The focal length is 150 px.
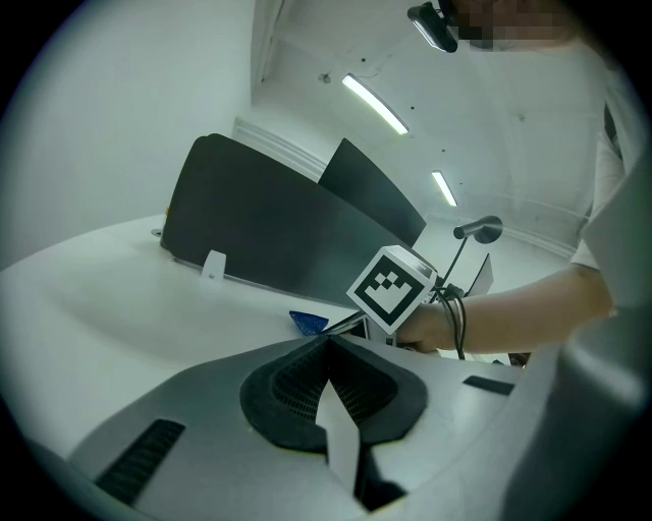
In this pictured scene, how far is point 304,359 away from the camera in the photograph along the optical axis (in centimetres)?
7.3

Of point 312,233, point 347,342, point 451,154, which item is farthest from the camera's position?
point 451,154

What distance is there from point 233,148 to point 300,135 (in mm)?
3124

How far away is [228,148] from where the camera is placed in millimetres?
202

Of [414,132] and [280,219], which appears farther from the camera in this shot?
[414,132]

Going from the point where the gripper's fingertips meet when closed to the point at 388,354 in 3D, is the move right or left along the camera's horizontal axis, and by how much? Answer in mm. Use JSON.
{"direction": "right", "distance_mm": 25}

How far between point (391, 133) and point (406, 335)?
366.6 cm

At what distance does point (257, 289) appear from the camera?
0.317 m

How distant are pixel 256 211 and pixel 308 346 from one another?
0.255 meters

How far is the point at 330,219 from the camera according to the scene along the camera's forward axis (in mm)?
323

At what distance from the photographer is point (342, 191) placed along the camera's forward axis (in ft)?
1.550

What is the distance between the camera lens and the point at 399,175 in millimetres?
3422

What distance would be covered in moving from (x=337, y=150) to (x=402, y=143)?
11.018 ft

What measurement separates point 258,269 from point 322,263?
0.468ft

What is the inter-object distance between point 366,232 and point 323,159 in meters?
3.062

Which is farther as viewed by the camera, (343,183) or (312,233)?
(343,183)

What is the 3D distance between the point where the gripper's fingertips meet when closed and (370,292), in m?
0.056

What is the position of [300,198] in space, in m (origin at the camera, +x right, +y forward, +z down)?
(-0.053, 0.283, -0.117)

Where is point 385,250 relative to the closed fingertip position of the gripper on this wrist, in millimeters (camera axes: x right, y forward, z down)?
(52, 41, -62)

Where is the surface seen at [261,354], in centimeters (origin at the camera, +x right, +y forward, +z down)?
(-3.5, 7.0, 5.1)

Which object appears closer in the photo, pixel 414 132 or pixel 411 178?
pixel 414 132

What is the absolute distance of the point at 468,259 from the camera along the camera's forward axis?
3.038 m

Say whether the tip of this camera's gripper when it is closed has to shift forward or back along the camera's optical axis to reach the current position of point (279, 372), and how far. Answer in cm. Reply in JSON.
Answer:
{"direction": "back", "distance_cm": 5.4}

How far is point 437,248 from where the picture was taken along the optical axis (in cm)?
368.7

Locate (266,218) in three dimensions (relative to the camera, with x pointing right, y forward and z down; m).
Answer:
(-0.115, 0.273, -0.077)

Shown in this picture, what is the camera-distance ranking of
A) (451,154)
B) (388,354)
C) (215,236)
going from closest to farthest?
(388,354), (215,236), (451,154)

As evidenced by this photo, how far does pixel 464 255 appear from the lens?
3.136 meters
